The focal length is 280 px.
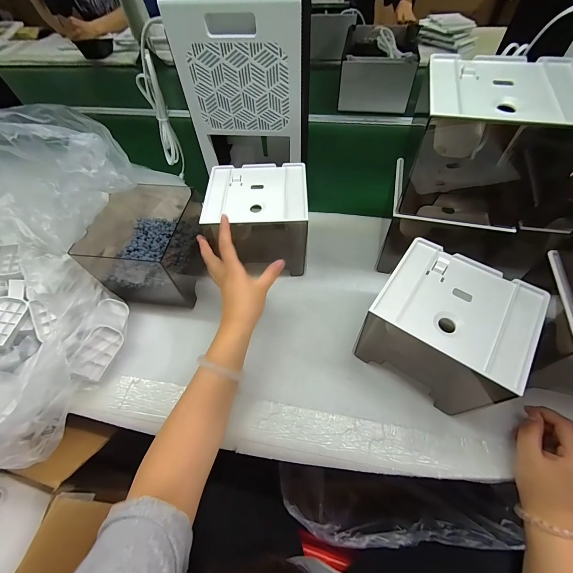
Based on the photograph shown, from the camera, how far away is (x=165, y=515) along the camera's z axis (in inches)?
10.39

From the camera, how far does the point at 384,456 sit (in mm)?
358

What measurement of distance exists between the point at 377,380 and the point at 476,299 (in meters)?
0.175

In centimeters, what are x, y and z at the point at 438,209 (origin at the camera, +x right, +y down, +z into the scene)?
(22.4, -11.3, 41.3)

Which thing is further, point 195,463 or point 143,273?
point 143,273

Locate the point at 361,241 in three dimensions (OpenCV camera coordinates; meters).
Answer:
(0.148, -0.088, 0.551)

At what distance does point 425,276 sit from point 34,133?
0.540 metres

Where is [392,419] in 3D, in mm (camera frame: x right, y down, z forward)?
(145, 182, 380)

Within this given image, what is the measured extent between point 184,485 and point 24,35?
238.8 cm

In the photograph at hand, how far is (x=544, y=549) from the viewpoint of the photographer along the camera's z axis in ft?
0.973

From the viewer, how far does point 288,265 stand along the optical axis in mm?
512

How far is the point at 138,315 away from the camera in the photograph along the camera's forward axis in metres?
0.466

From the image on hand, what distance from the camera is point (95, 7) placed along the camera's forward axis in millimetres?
1562

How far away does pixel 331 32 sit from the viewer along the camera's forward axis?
108.1 cm

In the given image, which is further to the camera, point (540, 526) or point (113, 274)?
point (113, 274)

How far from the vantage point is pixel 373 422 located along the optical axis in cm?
38.0

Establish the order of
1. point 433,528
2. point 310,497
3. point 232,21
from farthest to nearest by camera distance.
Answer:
point 310,497 → point 433,528 → point 232,21

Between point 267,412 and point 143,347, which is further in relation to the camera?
point 143,347

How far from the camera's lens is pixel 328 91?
1.212 metres

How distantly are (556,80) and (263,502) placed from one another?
0.746 meters

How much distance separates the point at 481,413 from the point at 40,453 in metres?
0.579

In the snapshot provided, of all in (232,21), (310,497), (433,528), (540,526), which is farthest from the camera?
(310,497)

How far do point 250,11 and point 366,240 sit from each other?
1.288 feet
